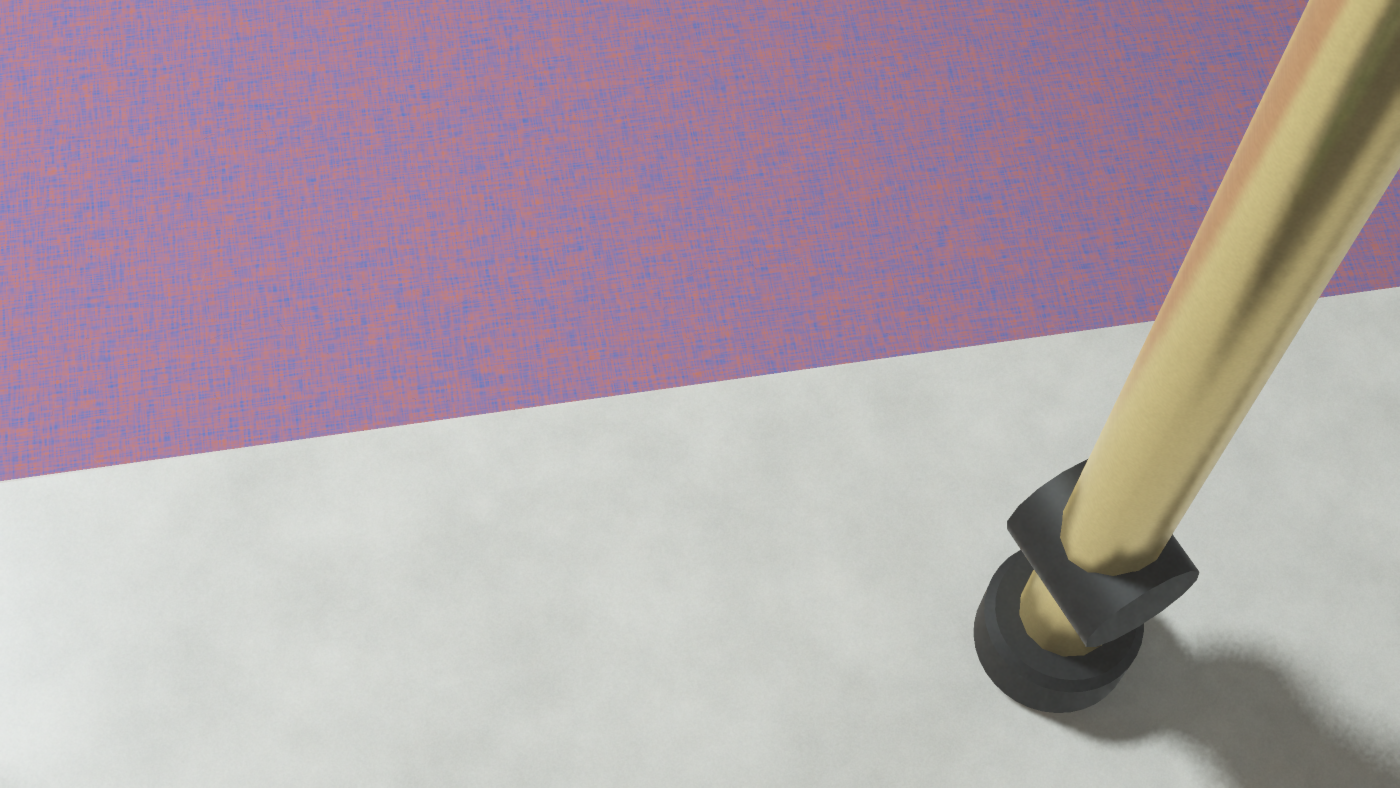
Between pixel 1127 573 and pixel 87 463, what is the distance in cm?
106.2

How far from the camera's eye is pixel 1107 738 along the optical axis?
84.5 centimetres

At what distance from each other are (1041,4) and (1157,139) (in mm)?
177

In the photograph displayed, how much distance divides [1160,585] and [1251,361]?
0.564 ft

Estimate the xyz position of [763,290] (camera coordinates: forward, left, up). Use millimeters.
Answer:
(1684, -54, 89)

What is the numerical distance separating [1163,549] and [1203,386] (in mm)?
155

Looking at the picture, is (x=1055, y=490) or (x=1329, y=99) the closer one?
(x=1329, y=99)

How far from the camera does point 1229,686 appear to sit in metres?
0.858

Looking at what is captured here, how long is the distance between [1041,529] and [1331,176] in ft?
0.925

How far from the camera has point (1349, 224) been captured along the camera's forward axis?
0.525 metres

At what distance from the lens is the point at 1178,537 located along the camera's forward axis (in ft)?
2.922

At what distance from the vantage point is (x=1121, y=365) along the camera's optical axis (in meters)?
0.931

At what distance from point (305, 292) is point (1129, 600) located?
1060mm

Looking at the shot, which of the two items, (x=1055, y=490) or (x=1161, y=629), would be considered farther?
(x=1161, y=629)

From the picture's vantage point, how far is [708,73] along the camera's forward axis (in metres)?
1.788

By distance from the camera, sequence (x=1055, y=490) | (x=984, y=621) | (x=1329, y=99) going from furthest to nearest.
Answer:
(x=984, y=621) > (x=1055, y=490) > (x=1329, y=99)

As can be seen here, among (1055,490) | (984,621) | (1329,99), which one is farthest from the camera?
(984,621)

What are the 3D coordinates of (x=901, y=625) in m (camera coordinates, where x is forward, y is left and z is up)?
(0.865, -0.089, -0.102)

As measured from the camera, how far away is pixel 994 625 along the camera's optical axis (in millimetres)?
831

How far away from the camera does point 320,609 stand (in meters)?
0.856

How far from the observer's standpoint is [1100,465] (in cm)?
69.5

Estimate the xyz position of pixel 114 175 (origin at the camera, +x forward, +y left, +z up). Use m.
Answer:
(1.709, 0.509, 0.190)
